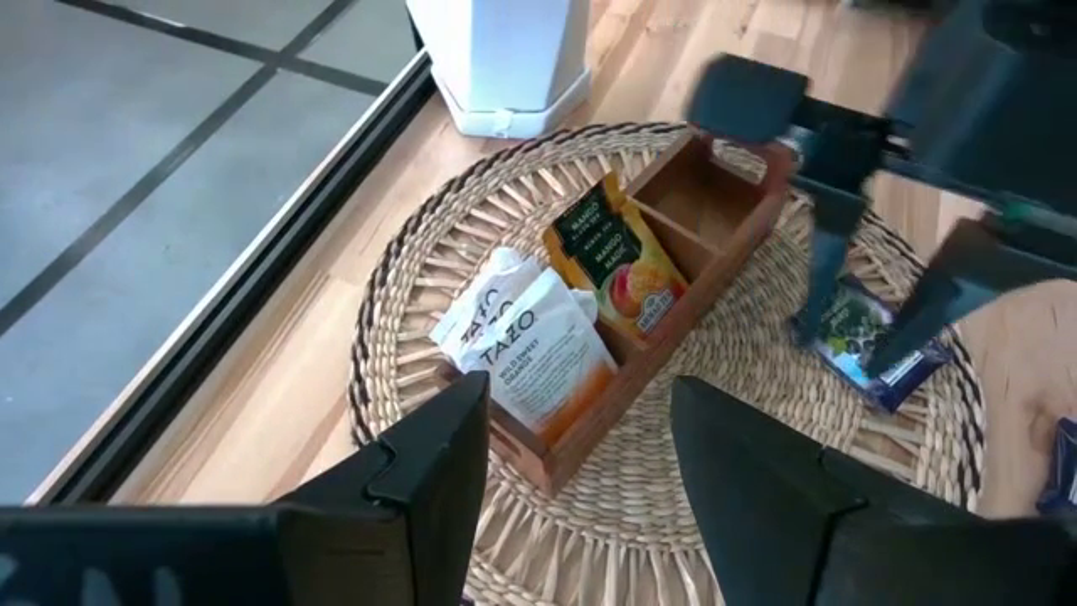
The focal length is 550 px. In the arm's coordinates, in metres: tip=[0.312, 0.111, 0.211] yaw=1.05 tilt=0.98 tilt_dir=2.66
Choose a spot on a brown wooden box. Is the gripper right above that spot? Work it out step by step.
Brown wooden box: at (663, 329)
Where the gripper would land: (585, 580)
Gap right in the image: about 0.047 m
Gap up in the image: about 0.115 m
Image right, in the arm's axes = (cos(yaw), sin(yaw)) = (cos(1.05), sin(1.05)) = (0.498, 0.867)
Image up, in the arm's axes = (-sin(yaw), cos(yaw)) = (-0.867, 0.498)
Move = gap right * image right + gap up * image up = 0.047 * (0.498, 0.867) + 0.115 * (-0.867, 0.498) = (-0.076, 0.098) m
New position = tip + move = (0.312, 0.111) + (-0.076, 0.098) = (0.236, 0.209) m
Distance to move = sqrt((-0.076)^2 + 0.098^2) = 0.124 m
Lined up (within 0.02 m)? 0.124 >= 0.02, so no
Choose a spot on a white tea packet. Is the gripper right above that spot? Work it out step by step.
White tea packet: at (525, 342)
Where the gripper would land: (585, 580)
Gap right in the image: about -0.024 m
Gap up in the image: about 0.089 m
Image right, in the arm's axes = (cos(yaw), sin(yaw)) = (cos(1.05), sin(1.05)) = (0.498, 0.867)
Image up, in the arm's axes = (-sin(yaw), cos(yaw)) = (-0.867, 0.498)
Move = gap right * image right + gap up * image up = -0.024 * (0.498, 0.867) + 0.089 * (-0.867, 0.498) = (-0.089, 0.024) m
New position = tip + move = (0.312, 0.111) + (-0.089, 0.024) = (0.223, 0.135) m
Distance to move = sqrt((-0.089)^2 + 0.024^2) = 0.092 m
Lined up (within 0.02 m)? 0.092 >= 0.02, so no
